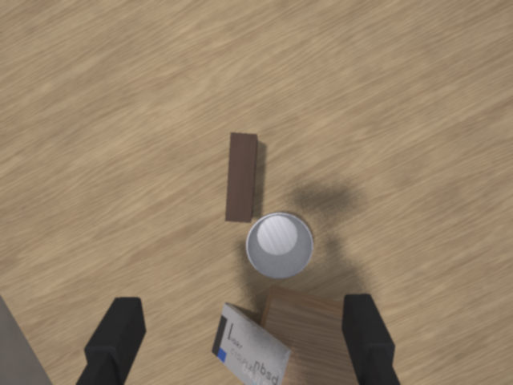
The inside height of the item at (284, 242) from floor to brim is 5 centimeters.
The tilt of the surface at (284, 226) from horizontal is 0°.
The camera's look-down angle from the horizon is 85°.
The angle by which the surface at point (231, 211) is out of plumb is 90°.
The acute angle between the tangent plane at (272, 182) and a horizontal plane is 0°.
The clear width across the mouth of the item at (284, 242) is 6 centimeters.
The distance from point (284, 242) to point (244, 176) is 11 centimeters.
